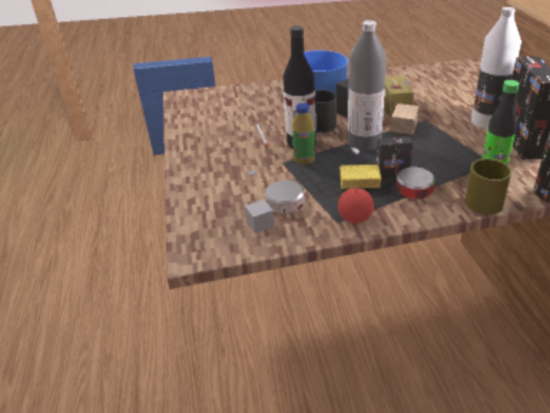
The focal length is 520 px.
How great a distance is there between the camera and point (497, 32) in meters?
1.210

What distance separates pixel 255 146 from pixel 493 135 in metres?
0.586

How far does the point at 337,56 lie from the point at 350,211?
736 mm

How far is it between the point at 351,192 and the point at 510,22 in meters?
0.617

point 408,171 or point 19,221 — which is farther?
point 19,221

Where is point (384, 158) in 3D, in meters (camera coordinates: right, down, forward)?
(0.252, -0.111, 1.162)

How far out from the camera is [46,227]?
2.599 m

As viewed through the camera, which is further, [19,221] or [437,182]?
[19,221]

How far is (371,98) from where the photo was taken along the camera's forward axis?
1207 mm

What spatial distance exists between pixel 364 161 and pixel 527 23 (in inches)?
31.63

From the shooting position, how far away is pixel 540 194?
107.7 cm

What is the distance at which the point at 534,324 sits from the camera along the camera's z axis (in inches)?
70.69

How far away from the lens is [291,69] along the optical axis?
120.0 cm

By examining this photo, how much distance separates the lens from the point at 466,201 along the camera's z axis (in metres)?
1.089

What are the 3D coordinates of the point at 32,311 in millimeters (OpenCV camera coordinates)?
(-932, 405, 2174)

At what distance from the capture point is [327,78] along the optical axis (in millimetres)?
1485

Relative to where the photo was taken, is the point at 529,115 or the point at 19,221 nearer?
the point at 529,115

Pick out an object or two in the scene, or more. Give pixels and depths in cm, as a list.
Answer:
- bottle (502, 125): 107.2 cm
- block (404, 119): 132.3 cm
- box (534, 105): 112.7 cm
- mug (487, 191): 102.5 cm
